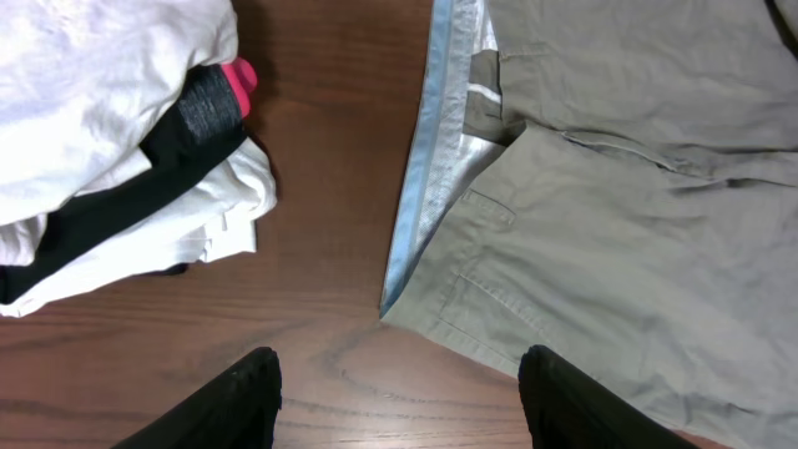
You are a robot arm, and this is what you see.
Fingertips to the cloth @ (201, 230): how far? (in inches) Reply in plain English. The distance separating the cloth @ (201, 230) from the fingertips is 10.1 in.
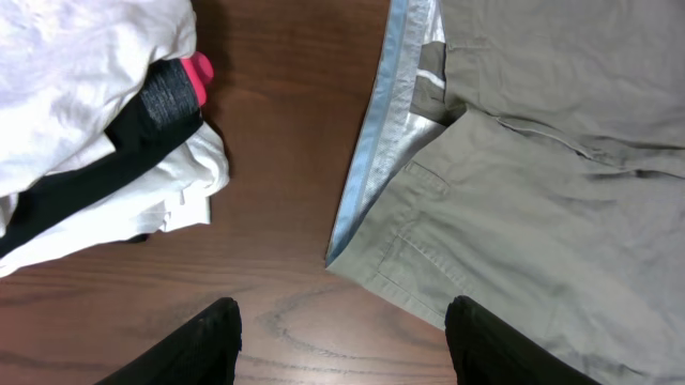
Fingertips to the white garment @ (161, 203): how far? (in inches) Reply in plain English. The distance separating the white garment @ (161, 203) from the fingertips is 9.9 in.
